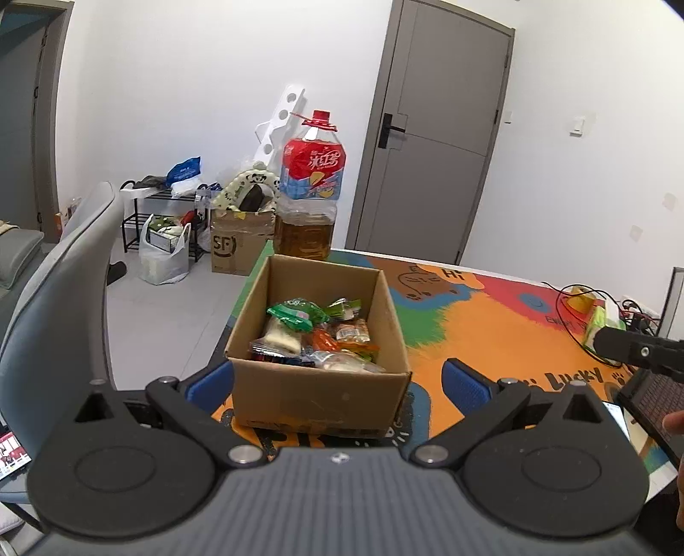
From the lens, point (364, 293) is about 0.43 m away.
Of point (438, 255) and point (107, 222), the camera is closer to point (107, 222).
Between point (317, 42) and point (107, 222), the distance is 1.83 m.
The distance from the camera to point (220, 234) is 1.75 m.
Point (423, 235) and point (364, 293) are 1.85 m apart.
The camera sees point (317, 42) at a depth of 1.51 m.
